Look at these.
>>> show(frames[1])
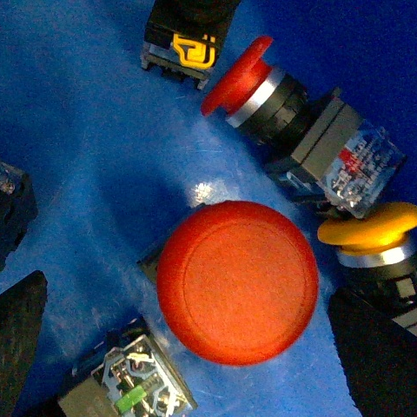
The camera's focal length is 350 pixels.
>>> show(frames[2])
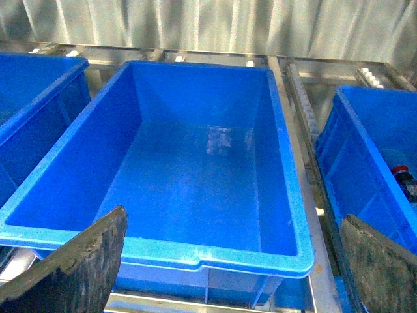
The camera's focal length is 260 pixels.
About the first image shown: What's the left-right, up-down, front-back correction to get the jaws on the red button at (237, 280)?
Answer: right: 0.9 centimeters / up: 1.8 centimeters / back: 1.8 centimeters
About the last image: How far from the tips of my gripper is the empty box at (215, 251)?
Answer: about 16.7 centimeters
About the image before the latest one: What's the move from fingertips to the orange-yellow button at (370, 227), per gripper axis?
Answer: right: 7.0 centimeters / up: 0.1 centimeters / forward: 3.0 centimeters
